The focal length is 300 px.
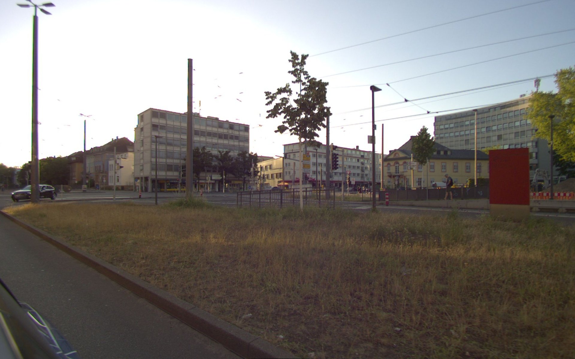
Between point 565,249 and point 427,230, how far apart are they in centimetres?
261

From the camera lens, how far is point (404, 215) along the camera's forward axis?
31.8 ft

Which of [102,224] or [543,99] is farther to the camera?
[543,99]

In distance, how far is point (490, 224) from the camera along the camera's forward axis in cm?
786

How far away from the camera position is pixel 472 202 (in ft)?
54.9

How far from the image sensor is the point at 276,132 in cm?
1099

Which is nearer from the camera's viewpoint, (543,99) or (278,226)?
(278,226)

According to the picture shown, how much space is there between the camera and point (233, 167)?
78605 millimetres

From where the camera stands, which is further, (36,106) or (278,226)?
(36,106)

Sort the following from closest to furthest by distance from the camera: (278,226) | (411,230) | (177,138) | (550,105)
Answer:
(411,230)
(278,226)
(550,105)
(177,138)

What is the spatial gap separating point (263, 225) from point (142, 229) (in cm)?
401

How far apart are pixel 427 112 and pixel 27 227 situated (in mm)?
18772

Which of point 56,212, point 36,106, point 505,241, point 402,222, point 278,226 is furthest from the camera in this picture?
point 36,106

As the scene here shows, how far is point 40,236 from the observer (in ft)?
26.8

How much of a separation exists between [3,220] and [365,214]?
14733 millimetres

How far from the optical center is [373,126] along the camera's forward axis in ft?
35.9

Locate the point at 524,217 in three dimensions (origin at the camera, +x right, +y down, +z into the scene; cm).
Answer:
(647, 101, 800)

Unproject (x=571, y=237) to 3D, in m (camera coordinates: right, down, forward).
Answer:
(5.88, 1.17, 6.10)

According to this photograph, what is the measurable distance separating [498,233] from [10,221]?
1674cm

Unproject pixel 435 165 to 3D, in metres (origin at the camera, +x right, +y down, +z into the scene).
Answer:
(40.21, -3.31, 78.99)

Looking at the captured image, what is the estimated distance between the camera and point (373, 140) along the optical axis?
36.2 feet

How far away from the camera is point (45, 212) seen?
13.7m

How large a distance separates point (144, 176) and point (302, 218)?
72138 millimetres
